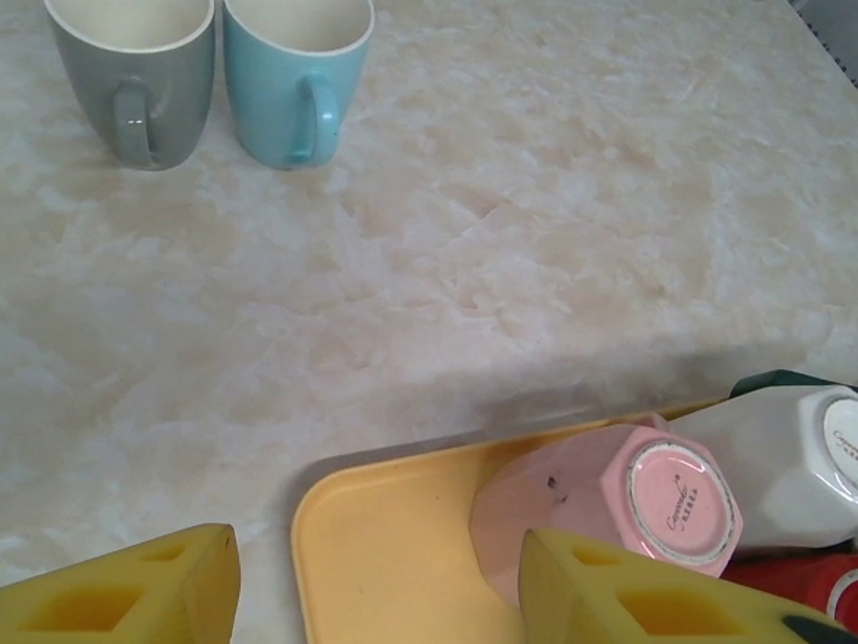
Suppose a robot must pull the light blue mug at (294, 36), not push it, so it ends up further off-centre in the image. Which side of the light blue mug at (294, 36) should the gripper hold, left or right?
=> Left.
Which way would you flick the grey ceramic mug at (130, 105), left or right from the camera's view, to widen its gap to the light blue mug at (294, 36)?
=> Left.
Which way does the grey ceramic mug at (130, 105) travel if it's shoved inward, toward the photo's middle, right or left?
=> Right.
